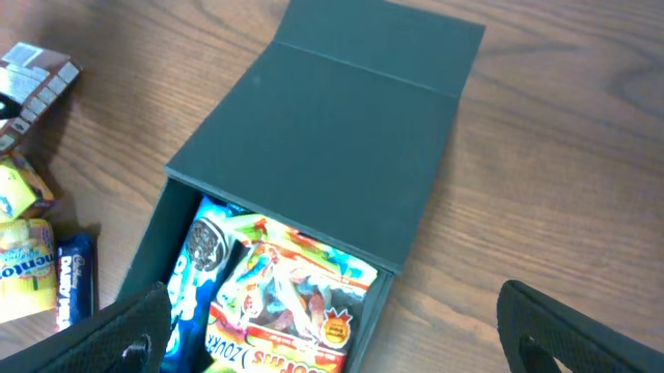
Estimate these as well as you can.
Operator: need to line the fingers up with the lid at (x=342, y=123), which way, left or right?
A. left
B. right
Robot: B
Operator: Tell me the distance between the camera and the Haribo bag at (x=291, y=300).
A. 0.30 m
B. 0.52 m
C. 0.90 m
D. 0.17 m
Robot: A
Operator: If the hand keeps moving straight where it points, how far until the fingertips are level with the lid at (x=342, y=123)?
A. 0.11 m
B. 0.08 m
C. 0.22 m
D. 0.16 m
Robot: C
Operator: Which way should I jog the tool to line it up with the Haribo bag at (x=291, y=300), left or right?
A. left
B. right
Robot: A
